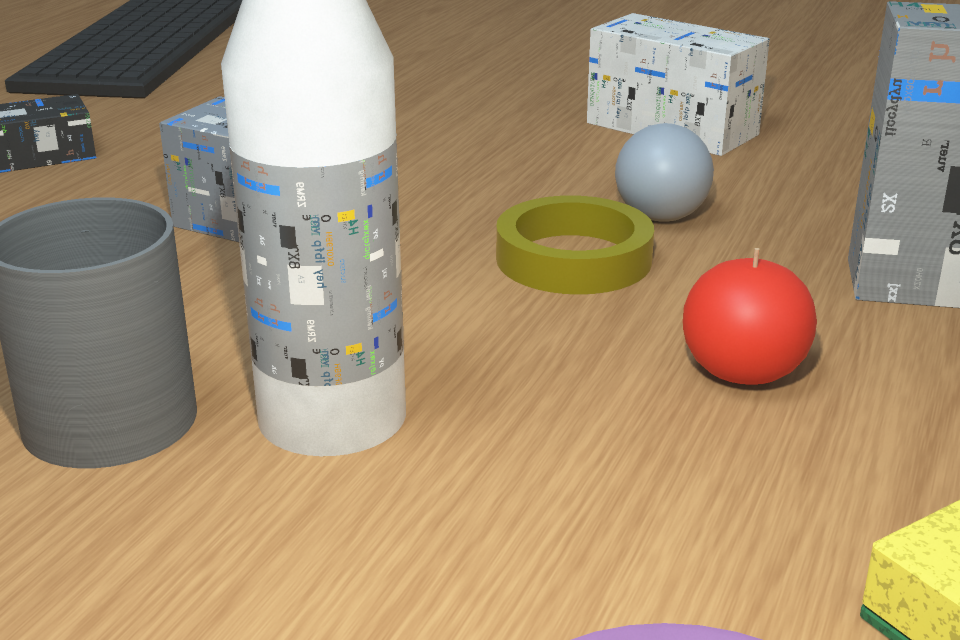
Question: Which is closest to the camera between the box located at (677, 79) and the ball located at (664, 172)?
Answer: ball

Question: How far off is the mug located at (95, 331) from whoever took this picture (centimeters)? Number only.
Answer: 56.0

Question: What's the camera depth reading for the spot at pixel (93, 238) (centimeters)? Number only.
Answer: 62.7

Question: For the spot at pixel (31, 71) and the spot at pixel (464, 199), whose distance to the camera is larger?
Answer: spot at pixel (31, 71)

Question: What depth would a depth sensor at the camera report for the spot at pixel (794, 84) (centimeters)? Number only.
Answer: 112.8

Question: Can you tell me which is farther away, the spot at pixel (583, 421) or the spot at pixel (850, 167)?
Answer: spot at pixel (850, 167)

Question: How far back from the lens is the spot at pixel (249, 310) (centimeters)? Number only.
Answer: 58.6

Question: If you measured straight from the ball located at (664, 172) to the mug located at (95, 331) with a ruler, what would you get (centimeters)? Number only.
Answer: 40.1

